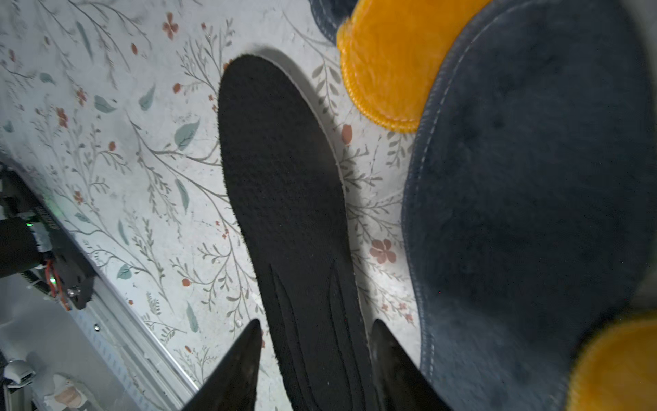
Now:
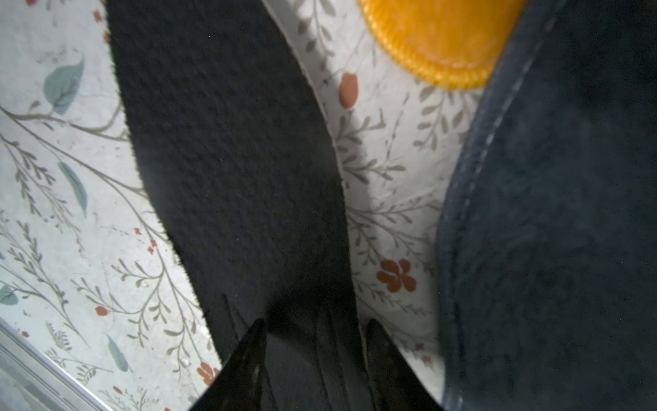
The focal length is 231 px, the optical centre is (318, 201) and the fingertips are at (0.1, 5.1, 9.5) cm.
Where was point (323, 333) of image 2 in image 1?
[334, 293]
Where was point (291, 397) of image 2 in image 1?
[312, 345]
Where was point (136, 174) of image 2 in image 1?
[223, 184]
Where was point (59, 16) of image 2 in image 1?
[189, 98]
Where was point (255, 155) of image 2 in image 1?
[293, 172]
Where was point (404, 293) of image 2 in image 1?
[388, 264]
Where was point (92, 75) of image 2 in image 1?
[203, 128]
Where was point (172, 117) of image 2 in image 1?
[246, 151]
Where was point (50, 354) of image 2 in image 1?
[144, 318]
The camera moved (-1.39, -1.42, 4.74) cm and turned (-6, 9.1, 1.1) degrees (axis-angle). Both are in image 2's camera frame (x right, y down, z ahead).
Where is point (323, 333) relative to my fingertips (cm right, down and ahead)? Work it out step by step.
Match in image 1: (334, 293)
Lens distortion: small
Without the rotation = (334, 293) rotated by (6, -9.1, -1.1) degrees = (299, 266)
Disparity in y = 266 - 333 = -67 px
Pixels from centre = 266 - 201 = 65 px
Depth = (focal length · move down - pixels from centre · move ahead) / disparity = (231 · (-1.42) - 65 · 4.74) / (-67) = (-328.02 - 308.1) / (-67) = -636.12 / (-67) = 9.5 cm
Right of the camera ≈ 0.2 cm
Down from the camera ≈ 5.1 cm
From the fingertips = (right, down, depth) - fingertips = (0.2, 5.1, 9.5) - (0.1, 5.1, 9.5) = (0.1, 0.0, 0.0) cm
Between the fingers? yes
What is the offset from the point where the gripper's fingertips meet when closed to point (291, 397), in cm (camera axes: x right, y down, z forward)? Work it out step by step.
Match in image 1: (312, 345)
Lens distortion: small
Without the rotation = (312, 345) rotated by (6, -9.1, -1.1) degrees = (279, 316)
Disparity in y = 316 - 397 = -81 px
Pixels from centre = 316 - 201 = 115 px
Depth = (focal length · move down - pixels from centre · move ahead) / disparity = (231 · (-1.42) - 115 · 4.74) / (-81) = (-328.02 - 545.1) / (-81) = -873.12 / (-81) = 10.8 cm
Right of the camera ≈ -1.2 cm
Down from the camera ≈ 8.6 cm
From the fingertips = (right, down, depth) - fingertips = (-1.2, 8.6, 10.8) - (0.1, 5.1, 9.5) = (-1.3, 3.5, 1.3) cm
Between the fingers? no
